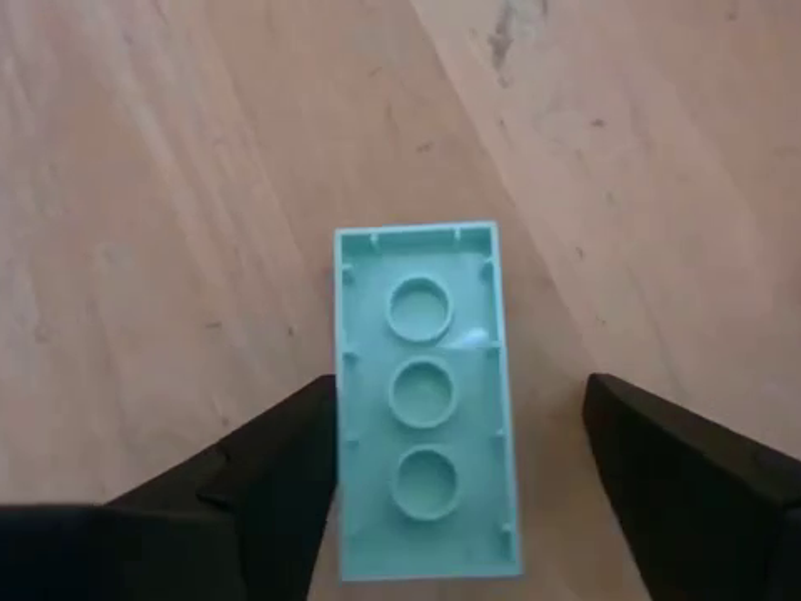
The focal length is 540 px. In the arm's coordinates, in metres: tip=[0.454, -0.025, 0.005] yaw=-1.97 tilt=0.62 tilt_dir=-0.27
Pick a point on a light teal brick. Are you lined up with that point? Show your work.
Light teal brick: at (423, 396)
Where the gripper would land if lowered straight down: (463, 394)
Error right in the image ≈ -0.008 m
Error up in the image ≈ -0.001 m
Image right, in the arm's axes = (cos(yaw), sin(yaw)) = (cos(-1.97), sin(-1.97)) = (-0.389, -0.921)
Image up, in the arm's axes = (-sin(yaw), cos(yaw)) = (0.921, -0.389)
Move = error right · image right + error up · image up = -0.008 · (-0.389, -0.921) + (-0.001) · (0.921, -0.389) = (0.002, 0.008) m
Target = tip + move = (0.454, -0.025) + (0.002, 0.008) = (0.456, -0.017) m
Distance to move = √(0.002² + 0.008²) = 0.008 m
Lined up (within 0.02 m)? 0.008 < 0.02, so yes
